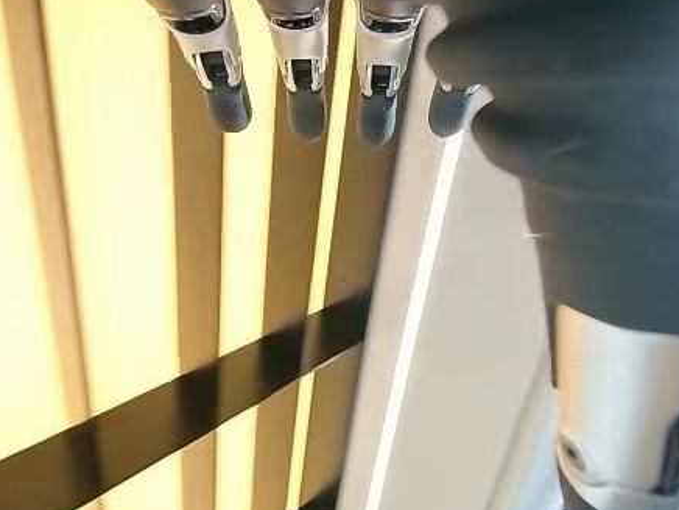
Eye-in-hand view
Which is nearer to the camera, would you say: the surface at (603, 375) or the surface at (567, 138)?

the surface at (567, 138)

Tell me how far into the scene the surface at (603, 197) sits, measured from the camera. Answer in m.

approx. 0.067 m

Determine whether the surface at (580, 208) is located at a distance greater than 0.04 m from the camera. Yes or no?

yes

is the surface at (538, 192) further away than 0.054 m from cam
Yes or no?

yes

What's the distance from my viewpoint to the surface at (517, 161) (m)?

approx. 0.069 m

Is the surface at (609, 382) at less than 0.037 m from the camera? Yes or no?

no

Let me check the distance from the surface at (517, 161) to the surface at (538, 192). Answer in m.

approx. 0.007 m

